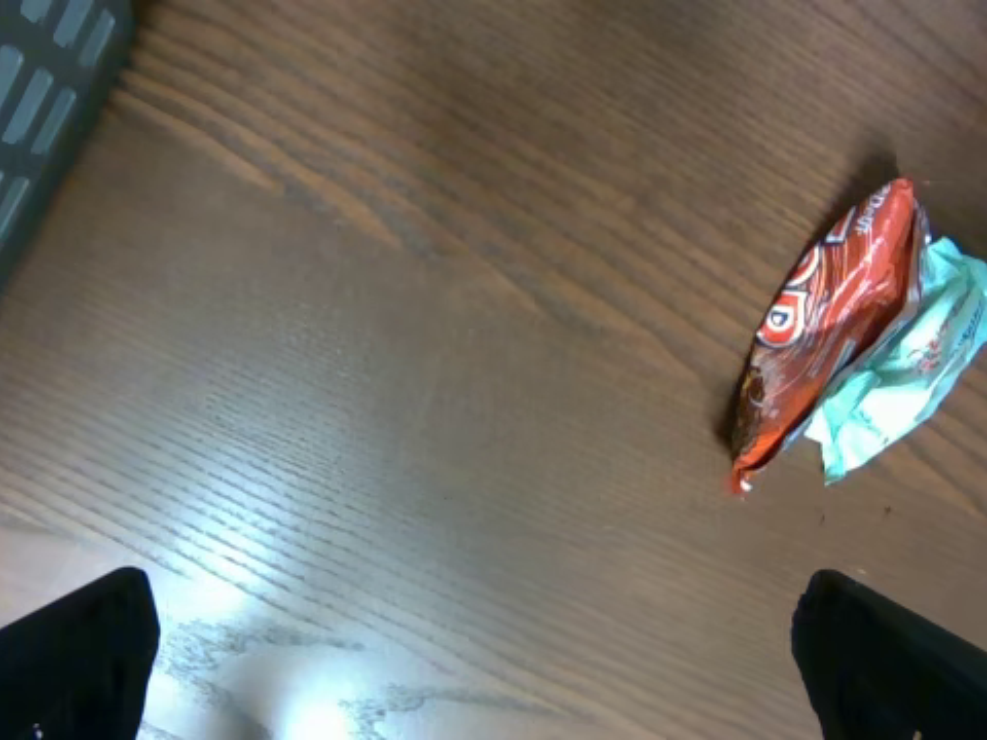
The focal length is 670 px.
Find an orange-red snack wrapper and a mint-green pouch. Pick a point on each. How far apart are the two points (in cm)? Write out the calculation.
Orange-red snack wrapper: pixel (846, 299), depth ~ 31.1 cm
Mint-green pouch: pixel (883, 397), depth ~ 30.1 cm
Difference in the image plane ~ 4.7 cm
Depth difference = 31.1 - 30.1 = 1.0 cm
Straight-line distance = sqrt(difference in the image plane**2 + depth difference**2) = sqrt(4.7**2 + 1.0**2) = 4.8 cm
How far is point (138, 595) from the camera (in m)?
0.09
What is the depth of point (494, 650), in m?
0.33
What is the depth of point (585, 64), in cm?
31.4
